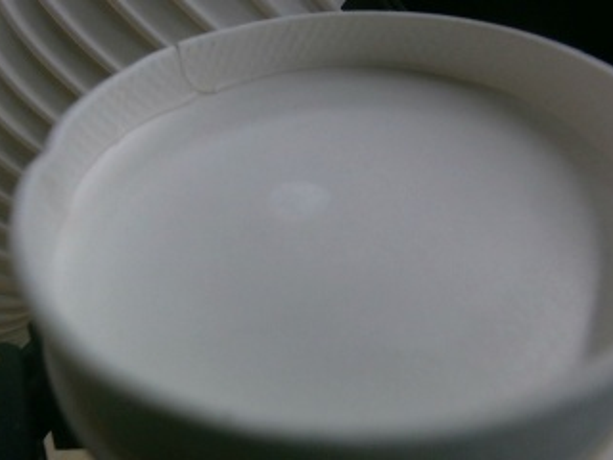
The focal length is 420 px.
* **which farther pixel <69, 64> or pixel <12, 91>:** Pixel <12, 91>.
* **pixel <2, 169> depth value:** 13 cm.
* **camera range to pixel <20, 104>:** 12 cm.
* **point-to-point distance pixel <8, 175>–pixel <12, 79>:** 3 cm.
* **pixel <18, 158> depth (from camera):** 13 cm.
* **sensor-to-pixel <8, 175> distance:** 13 cm.
